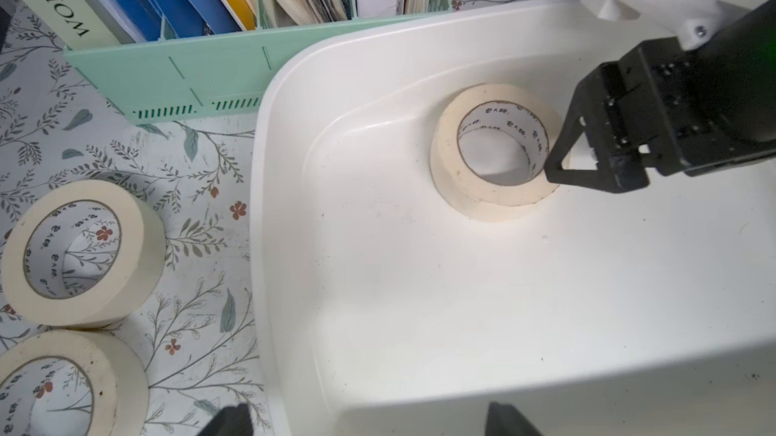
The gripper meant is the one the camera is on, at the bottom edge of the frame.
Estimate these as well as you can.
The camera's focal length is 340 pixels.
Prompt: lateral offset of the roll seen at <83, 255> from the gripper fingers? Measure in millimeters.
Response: Left by 260 mm.

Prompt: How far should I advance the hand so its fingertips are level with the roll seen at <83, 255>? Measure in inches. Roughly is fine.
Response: 8 in.

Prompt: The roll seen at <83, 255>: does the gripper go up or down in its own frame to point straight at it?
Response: Down.

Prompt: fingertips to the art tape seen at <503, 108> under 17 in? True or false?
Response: True.

